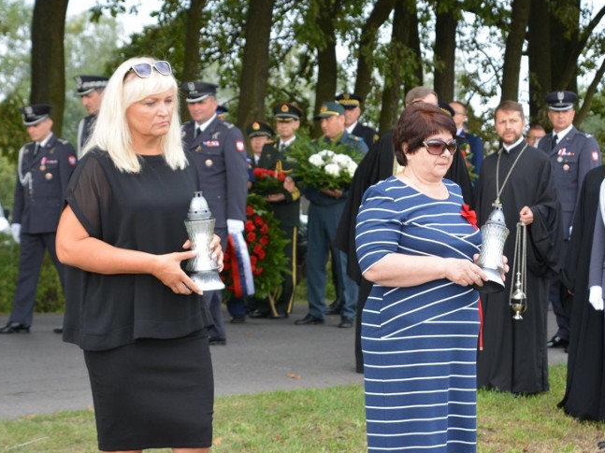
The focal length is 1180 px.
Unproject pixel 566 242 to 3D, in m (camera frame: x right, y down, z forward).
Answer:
(2.65, 0.16, 11.87)

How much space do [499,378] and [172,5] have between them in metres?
15.7

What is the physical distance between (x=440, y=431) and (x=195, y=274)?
1.26 meters

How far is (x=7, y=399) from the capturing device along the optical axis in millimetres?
8485

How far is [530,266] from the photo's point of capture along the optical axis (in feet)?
30.0

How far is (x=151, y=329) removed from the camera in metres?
4.63

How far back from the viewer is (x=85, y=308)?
4.71 meters

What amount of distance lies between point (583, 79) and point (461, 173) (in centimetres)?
1842

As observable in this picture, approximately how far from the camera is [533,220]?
355 inches

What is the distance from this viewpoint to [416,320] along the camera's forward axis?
4.89 metres

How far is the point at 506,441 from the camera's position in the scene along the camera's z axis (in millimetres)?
7396

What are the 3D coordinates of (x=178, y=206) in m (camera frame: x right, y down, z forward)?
(-0.50, -0.08, 4.73)

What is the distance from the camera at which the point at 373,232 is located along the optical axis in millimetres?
4903

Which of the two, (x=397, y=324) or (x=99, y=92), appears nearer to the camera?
(x=397, y=324)

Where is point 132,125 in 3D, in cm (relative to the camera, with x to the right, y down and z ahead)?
(-69, -41, 476)

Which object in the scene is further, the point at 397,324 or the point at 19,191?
the point at 19,191

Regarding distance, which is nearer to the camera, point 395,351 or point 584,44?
point 395,351

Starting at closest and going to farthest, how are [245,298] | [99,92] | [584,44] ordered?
1. [99,92]
2. [245,298]
3. [584,44]

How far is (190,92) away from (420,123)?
6460 mm

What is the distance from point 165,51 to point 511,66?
6.85m

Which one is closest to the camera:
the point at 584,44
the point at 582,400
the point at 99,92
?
the point at 582,400

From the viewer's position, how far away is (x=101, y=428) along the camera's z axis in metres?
4.77

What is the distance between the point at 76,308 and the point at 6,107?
13.5m
